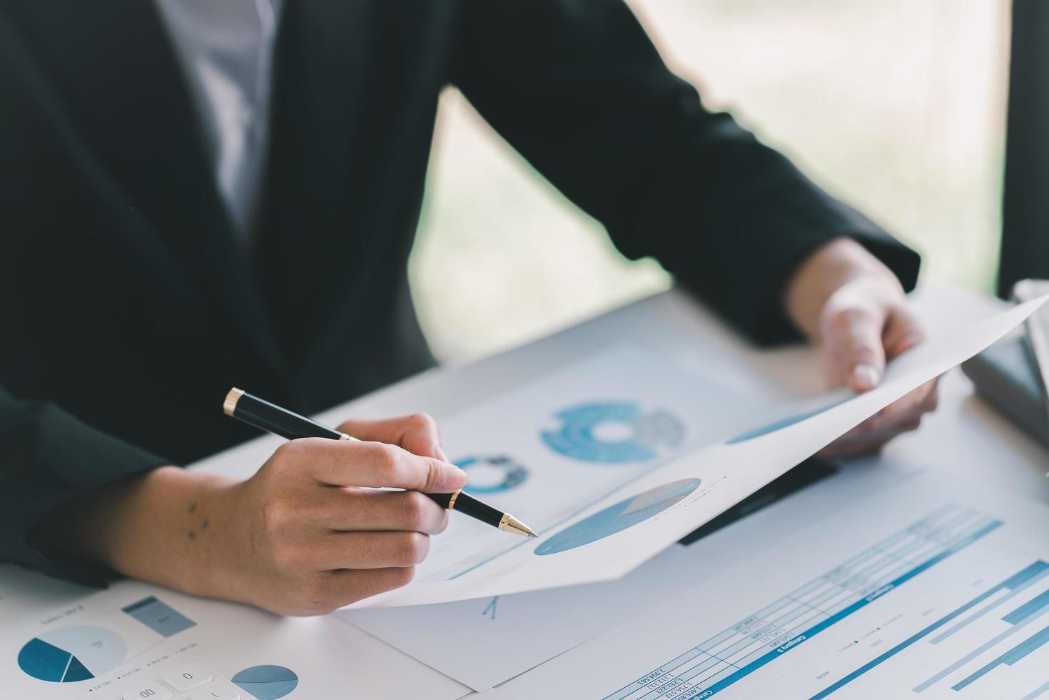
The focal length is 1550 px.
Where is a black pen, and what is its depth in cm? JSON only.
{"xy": [314, 429], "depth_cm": 59.6}
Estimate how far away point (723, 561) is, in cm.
61.7
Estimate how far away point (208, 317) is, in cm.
78.6
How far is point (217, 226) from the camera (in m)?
0.756
